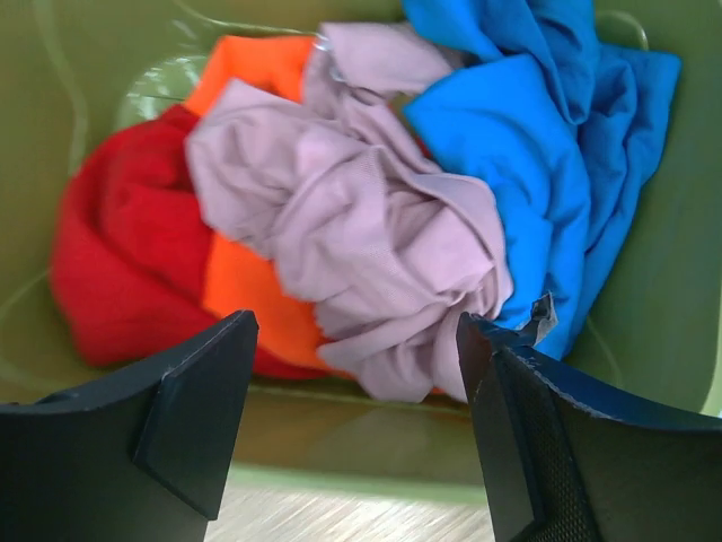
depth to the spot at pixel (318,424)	9.9 inches.
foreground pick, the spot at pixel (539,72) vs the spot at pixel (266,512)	The spot at pixel (539,72).
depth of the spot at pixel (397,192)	9.4 inches.
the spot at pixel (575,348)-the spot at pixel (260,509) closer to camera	The spot at pixel (575,348).
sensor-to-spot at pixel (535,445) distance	3.4 inches.
